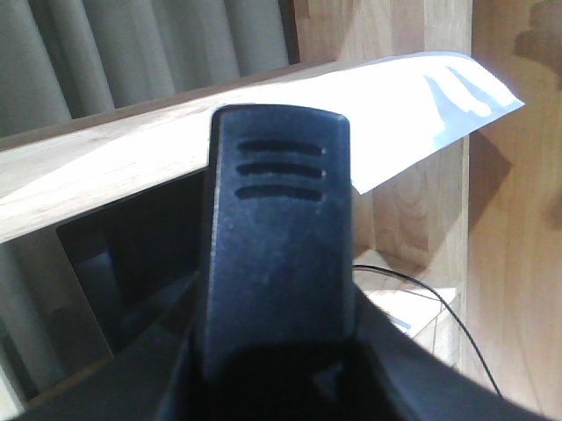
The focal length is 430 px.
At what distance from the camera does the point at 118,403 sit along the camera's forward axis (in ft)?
0.205

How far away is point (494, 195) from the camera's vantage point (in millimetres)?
632

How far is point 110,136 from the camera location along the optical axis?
1.375 feet

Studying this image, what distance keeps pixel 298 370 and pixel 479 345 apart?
794mm

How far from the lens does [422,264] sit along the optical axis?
0.758 m

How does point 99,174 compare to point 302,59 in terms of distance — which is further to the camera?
point 302,59

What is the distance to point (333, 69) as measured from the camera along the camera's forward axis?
22.62 inches

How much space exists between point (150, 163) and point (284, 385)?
10.28 inches

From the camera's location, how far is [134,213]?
56.9 centimetres

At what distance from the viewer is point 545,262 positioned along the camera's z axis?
24.36 inches

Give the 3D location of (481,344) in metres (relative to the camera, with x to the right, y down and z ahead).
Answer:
(0.356, 0.252, 0.748)

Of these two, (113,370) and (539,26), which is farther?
(539,26)

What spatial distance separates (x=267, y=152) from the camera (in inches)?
3.34

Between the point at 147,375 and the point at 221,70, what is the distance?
739 mm

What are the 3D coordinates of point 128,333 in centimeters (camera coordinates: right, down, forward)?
(-19.4, 18.8, 59.8)

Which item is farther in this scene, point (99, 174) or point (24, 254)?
point (24, 254)

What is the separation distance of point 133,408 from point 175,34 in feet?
2.345
